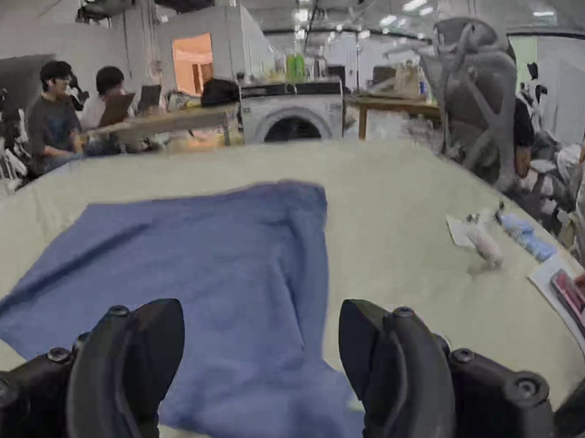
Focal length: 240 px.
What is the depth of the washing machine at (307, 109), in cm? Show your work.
Physical size ≈ 58.9 cm
Edges: (241, 115), (343, 107)
Size in the image = √((343 − 241)² + (115 − 107)²) = 102 px
Distance = focal length × physical size / size in the image = 240 × 58.9 / 102 = 138.6 cm
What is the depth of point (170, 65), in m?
5.596
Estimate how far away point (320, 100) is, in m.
1.271
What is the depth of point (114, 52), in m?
4.621
